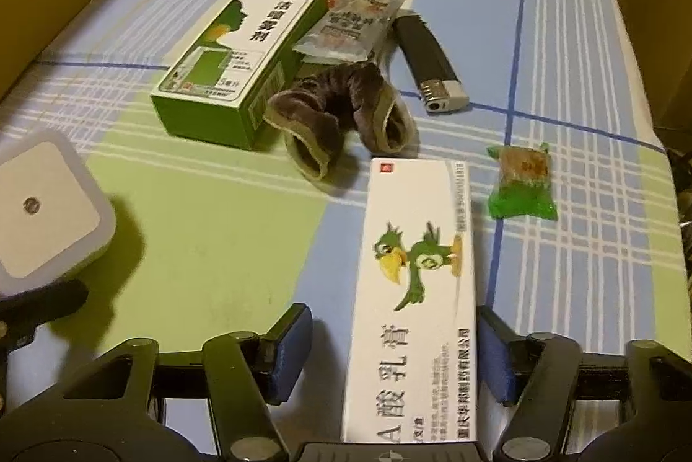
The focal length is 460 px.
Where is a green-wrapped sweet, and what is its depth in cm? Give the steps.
Position in the image: (521, 181)
Opposite edges: (522, 146), (522, 215)
Size in pixels = 215 - 146 = 69 px
True size: about 3.1 cm
Depth = focal length * true size / size in pixels = 460 * 3.1 / 69 = 20.7 cm
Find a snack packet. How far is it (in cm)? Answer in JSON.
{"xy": [350, 19], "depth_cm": 24.9}
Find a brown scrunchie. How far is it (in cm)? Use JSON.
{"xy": [338, 121], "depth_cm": 19.8}
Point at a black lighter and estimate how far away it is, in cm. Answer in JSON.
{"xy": [427, 63], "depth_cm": 24.9}
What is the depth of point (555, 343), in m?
0.093
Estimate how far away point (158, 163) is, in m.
0.220
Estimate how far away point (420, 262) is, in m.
0.152
